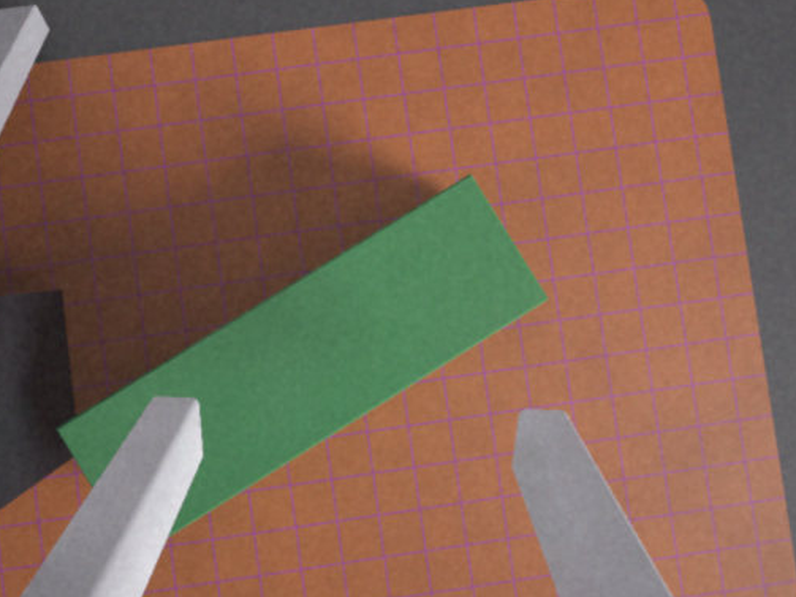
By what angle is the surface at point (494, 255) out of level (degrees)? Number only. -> 0
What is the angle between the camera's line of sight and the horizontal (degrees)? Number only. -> 84
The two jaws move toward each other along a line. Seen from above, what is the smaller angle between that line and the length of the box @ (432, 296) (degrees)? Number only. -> 33
